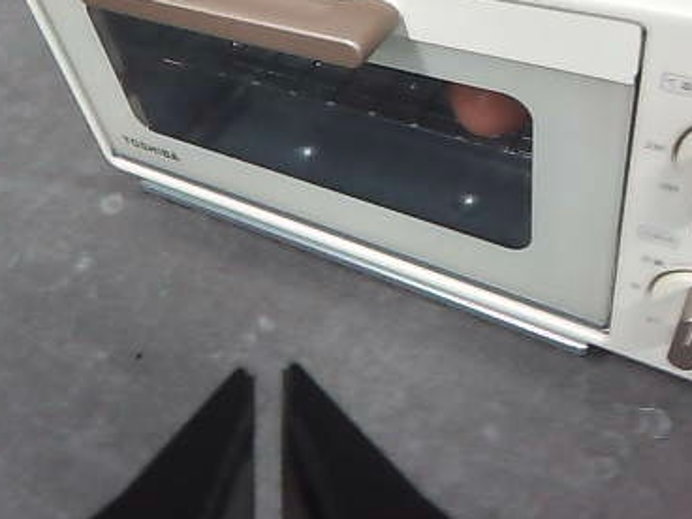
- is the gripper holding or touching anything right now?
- no, the gripper looks empty and isn't touching anything.
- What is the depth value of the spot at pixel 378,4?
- Maybe 0.291m.
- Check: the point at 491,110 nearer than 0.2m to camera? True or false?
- false
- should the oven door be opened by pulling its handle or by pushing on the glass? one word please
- pulling
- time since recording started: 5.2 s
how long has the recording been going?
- 5.2 seconds
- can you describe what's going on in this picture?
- a white toaster oven with a brownish handle sits on a mottled grey surface, with its door shut. through the dark window you can see a wire rack with a rounded reddish-orange thing on it. two dark gripper fingers poke in from the bottom edge.
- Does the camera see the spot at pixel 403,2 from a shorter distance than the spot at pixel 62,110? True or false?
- true
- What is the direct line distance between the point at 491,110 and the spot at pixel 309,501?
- Straight line: 0.260m.
